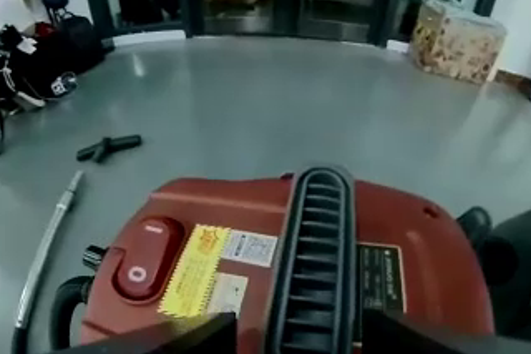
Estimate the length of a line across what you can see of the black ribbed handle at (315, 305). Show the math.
Actual span ≈ 3.2 cm
Edge pixels: (269, 300), (355, 311)
Span in the image = √((355 − 269)² + (311 − 300)²) = 87 px
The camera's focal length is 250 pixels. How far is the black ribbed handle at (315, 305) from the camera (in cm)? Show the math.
Distance = focal length × actual span ÷ span in the image = 250 × 3.2 ÷ 87 = 9.2 cm
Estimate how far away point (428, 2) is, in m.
1.477
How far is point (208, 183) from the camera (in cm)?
19.0
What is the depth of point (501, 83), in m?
1.795
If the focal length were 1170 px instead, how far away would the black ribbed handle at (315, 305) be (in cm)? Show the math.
Distance = focal length × actual span ÷ span in the image = 1170 × 3.2 ÷ 87 = 43.0 cm
